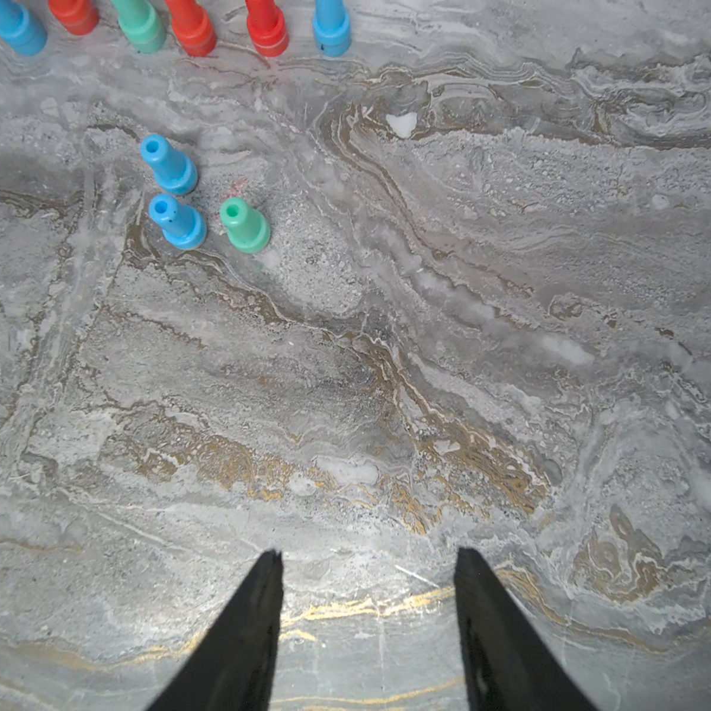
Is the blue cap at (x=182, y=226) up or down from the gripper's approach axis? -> up
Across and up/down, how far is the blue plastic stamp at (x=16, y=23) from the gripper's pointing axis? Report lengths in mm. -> left 246 millimetres, up 152 millimetres
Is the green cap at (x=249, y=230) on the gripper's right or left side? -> left
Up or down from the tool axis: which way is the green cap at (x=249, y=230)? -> up
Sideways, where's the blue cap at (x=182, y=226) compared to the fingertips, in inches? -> left 4.7 inches
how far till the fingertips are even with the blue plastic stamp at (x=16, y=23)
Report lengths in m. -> 0.271 metres
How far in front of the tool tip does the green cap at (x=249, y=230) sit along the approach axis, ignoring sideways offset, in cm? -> 18.3 centimetres
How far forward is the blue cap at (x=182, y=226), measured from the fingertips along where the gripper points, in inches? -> 7.4 inches
